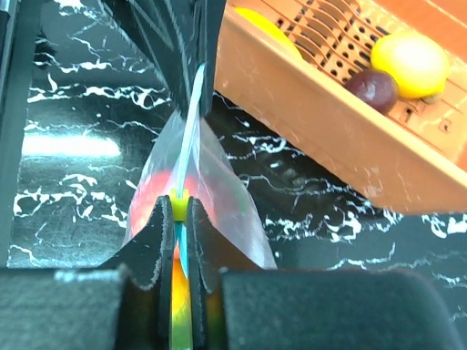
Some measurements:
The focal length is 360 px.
| the lemon near (416, 62) len | 9 centimetres |
| depth of the lemon near (416, 62) | 39 centimetres |
